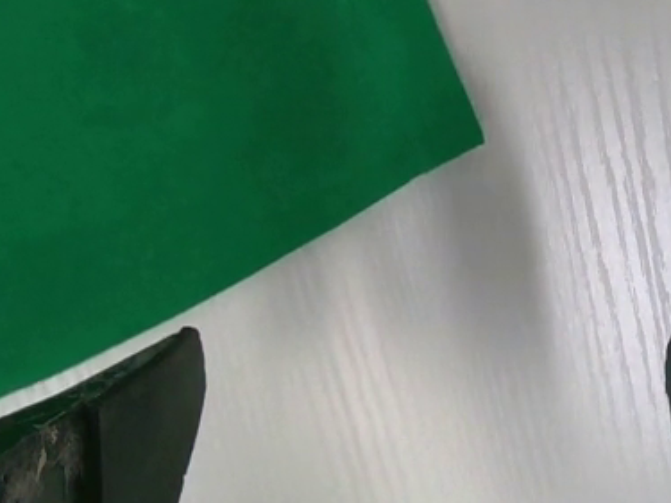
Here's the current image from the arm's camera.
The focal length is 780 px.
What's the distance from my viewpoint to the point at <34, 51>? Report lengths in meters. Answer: 0.225
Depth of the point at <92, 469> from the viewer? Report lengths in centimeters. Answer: 10.7
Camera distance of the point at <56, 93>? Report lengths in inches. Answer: 8.9
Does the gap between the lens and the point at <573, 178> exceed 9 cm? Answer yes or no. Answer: Yes
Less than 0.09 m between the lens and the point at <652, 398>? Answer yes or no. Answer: No
